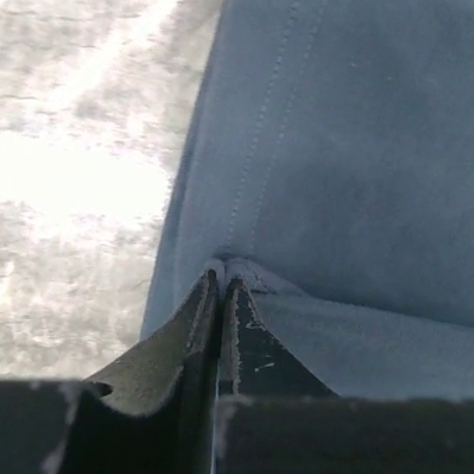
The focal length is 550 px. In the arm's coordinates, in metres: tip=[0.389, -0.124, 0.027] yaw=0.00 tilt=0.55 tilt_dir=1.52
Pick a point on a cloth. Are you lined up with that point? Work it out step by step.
Cloth: at (441, 167)
Where the gripper would land: (224, 277)
Error right in the image ≈ 0.058 m
Error up in the image ≈ 0.033 m
Image right, in the arm's axes = (cos(yaw), sin(yaw)) = (cos(0.00), sin(0.00)) = (1.000, 0.000)
Image up, in the arm's axes = (-sin(yaw), cos(yaw)) = (0.000, 1.000)
Move = error right × image right + error up × image up = 0.058 × (1.000, 0.000) + 0.033 × (0.000, 1.000) = (0.058, 0.033) m
New position = tip + move = (0.389, -0.124) + (0.058, 0.033) = (0.447, -0.091) m
Length of the move = √(0.058² + 0.033²) = 0.067 m
Lined up (within 0.02 m)? 0.067 ≥ 0.02, so no
